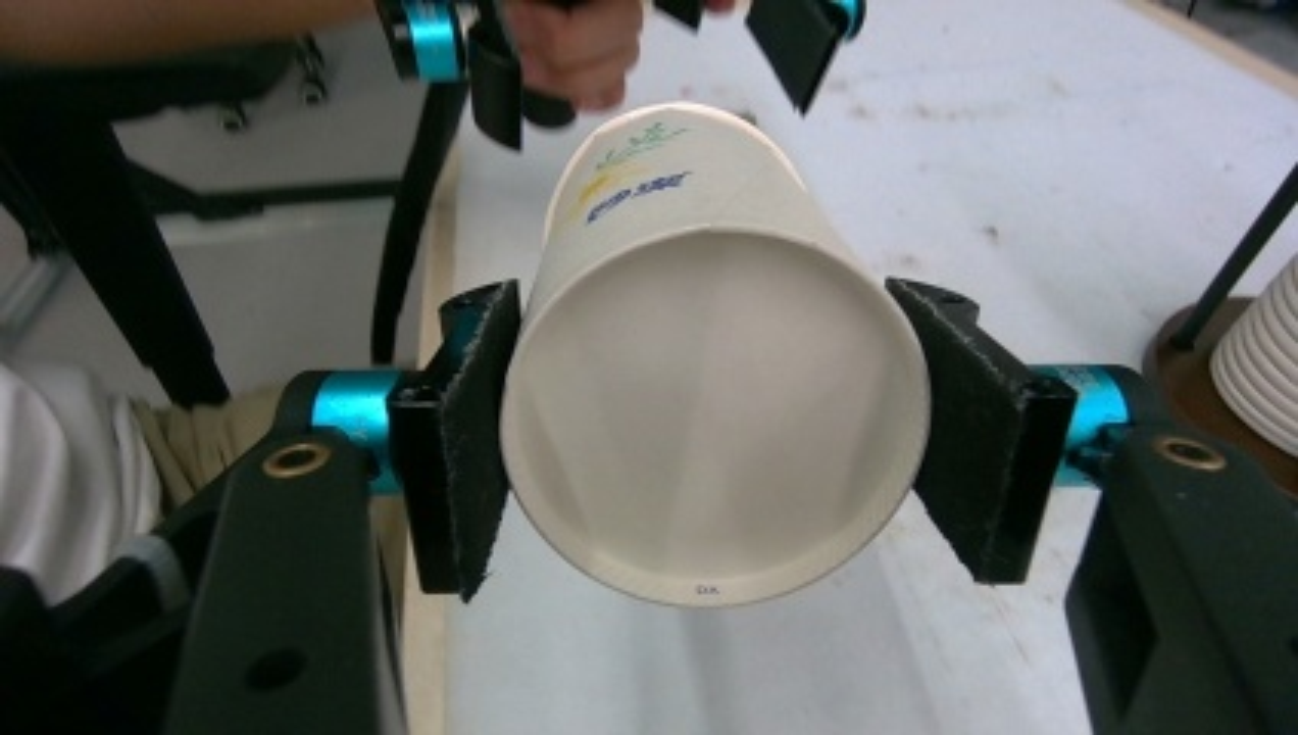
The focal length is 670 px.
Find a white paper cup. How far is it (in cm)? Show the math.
Position in the image: (714, 411)
Endpoints: (526, 315), (927, 416)
Span in pixels = √((927 - 526)² + (416 - 315)²) = 414 px
Real span ≈ 4.9 cm
Distance = focal length × real span / span in pixels = 670 × 4.9 / 414 = 7.9 cm
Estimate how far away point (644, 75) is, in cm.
44.5
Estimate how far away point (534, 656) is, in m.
0.19
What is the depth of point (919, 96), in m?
0.42
